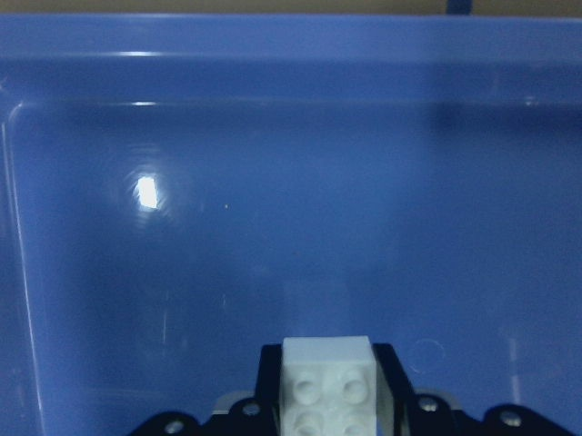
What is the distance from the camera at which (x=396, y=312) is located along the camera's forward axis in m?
0.182

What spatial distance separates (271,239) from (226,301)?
3.3 cm

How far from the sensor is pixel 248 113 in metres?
0.166

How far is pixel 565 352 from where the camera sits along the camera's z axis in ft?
0.611

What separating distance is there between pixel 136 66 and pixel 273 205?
7.1cm

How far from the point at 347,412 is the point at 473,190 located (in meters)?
0.100

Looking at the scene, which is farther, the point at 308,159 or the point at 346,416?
the point at 308,159

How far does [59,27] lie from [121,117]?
4.0 cm

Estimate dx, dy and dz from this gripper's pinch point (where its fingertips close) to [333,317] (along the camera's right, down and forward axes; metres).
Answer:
(0.005, -0.015, 0.021)

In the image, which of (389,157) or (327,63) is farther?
(389,157)

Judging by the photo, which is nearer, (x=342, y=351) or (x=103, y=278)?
(x=342, y=351)

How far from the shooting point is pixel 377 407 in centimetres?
14.4

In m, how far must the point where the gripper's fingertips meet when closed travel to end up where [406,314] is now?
0.045

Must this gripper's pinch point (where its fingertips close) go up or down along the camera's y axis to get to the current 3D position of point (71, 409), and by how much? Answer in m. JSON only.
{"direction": "down", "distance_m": 0.028}

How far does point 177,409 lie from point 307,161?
12.5 cm

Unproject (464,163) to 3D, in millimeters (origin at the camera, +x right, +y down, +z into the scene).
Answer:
(69, -23, 170)

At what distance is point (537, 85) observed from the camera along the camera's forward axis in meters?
0.155

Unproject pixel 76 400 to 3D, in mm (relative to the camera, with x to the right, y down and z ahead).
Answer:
(-97, 81, 188)

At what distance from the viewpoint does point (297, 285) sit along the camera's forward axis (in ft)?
0.587

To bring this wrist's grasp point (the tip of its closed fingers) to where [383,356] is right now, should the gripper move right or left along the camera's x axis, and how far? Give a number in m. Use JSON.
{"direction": "right", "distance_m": 0.018}

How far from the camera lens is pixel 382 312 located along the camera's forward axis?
0.596ft

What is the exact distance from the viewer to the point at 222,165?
0.555 feet

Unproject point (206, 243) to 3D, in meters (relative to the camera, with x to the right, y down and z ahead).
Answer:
(-0.036, 0.010, 0.175)

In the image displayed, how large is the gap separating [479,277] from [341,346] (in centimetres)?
7.2

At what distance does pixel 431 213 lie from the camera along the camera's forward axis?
6.84 inches
